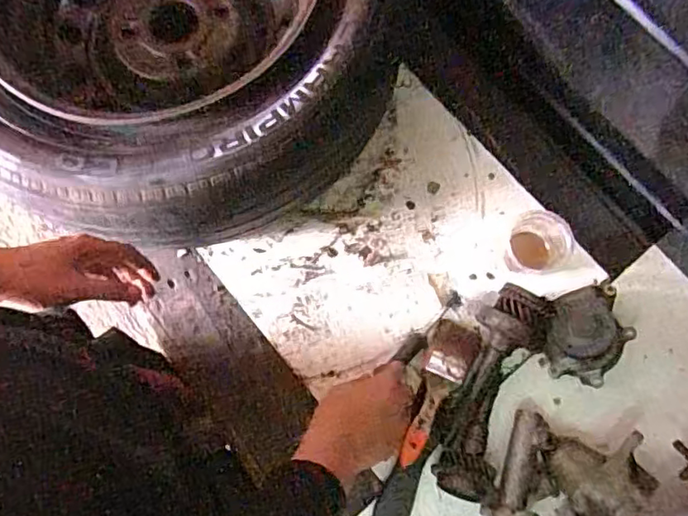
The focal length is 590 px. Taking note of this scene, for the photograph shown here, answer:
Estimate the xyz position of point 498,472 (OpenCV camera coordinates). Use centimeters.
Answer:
(16.3, 22.7, 61.9)

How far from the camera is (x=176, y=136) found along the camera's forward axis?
583mm

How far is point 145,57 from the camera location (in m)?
0.714

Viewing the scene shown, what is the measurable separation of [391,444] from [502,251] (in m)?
0.283

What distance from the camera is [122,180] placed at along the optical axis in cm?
56.0

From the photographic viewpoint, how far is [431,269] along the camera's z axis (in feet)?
2.348

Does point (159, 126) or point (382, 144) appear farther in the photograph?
point (382, 144)

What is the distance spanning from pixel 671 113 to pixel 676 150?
0.044 meters

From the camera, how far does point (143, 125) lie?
0.577 metres

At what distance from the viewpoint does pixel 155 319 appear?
0.707 m

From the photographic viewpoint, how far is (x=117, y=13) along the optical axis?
2.375 feet

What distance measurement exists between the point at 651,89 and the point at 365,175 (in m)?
0.341

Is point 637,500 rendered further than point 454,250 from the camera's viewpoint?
No

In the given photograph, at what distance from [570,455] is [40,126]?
2.089 ft

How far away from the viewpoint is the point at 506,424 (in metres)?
0.656

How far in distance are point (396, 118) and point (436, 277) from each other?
21.6 cm

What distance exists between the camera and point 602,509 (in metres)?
0.578

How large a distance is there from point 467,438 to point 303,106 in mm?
390

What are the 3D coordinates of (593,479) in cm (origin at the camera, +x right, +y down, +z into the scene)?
(25.5, 22.7, 59.8)

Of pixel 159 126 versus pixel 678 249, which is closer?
pixel 159 126

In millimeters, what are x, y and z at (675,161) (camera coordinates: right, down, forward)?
(383, -111, 674)
